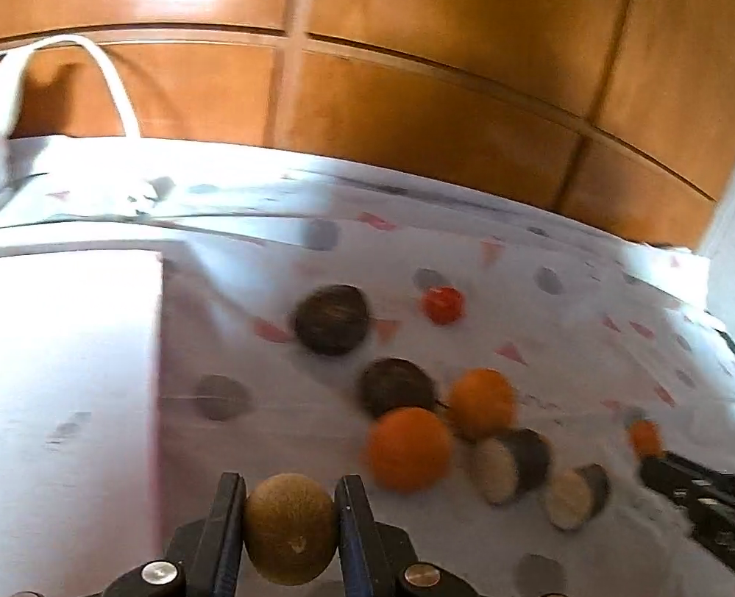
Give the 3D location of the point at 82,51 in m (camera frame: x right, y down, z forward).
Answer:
(-0.276, -0.276, 0.353)

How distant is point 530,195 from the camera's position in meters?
0.57

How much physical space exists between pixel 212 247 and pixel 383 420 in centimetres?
18.0

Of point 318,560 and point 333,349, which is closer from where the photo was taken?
point 318,560

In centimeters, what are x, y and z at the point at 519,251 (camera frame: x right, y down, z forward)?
(15.0, -4.9, 42.5)

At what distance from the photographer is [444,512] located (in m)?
0.20

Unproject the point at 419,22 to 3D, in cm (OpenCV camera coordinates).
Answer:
(6.9, -29.9, 42.2)

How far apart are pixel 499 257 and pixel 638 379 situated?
0.570ft

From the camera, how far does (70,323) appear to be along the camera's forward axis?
0.22m

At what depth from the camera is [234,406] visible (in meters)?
0.21

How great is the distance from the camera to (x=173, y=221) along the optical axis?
33.5 centimetres

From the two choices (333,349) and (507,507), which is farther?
(333,349)

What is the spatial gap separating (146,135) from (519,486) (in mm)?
471

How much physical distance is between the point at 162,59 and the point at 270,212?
0.698ft

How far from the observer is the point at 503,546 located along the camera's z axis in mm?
187

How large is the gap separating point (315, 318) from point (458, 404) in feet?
0.31

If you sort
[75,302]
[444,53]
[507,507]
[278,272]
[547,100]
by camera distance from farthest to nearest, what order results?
1. [547,100]
2. [444,53]
3. [278,272]
4. [75,302]
5. [507,507]

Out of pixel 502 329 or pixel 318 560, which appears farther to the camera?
pixel 502 329

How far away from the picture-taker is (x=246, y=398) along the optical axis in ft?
0.71

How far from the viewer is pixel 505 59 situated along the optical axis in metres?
0.46

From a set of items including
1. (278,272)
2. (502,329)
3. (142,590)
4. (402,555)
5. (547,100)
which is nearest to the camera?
(142,590)

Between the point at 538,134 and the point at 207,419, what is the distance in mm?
520

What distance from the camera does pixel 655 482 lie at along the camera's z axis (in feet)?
0.65
